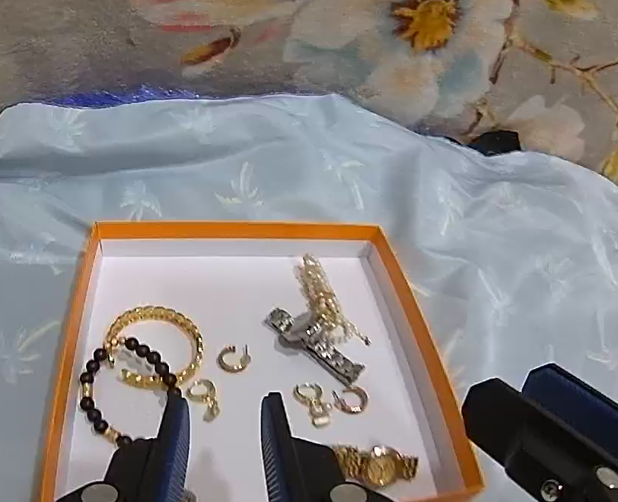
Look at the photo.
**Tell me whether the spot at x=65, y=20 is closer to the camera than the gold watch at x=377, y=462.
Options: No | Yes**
No

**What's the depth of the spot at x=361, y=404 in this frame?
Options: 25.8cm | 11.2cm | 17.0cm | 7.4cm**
25.8cm

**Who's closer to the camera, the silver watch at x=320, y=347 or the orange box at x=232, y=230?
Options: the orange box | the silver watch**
the silver watch

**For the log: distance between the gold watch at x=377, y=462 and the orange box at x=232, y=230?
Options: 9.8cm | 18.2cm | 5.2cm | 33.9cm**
18.2cm

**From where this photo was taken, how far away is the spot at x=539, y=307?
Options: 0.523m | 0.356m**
0.356m

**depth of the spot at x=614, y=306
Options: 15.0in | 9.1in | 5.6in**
15.0in

